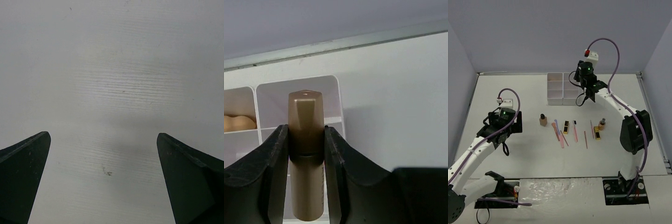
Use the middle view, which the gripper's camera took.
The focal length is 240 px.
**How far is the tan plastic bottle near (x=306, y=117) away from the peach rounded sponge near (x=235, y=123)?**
23.3 centimetres

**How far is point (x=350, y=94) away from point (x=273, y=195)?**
31.8 centimetres

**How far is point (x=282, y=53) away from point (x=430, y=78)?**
26.4 centimetres

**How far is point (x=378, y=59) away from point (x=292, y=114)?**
30.8 centimetres

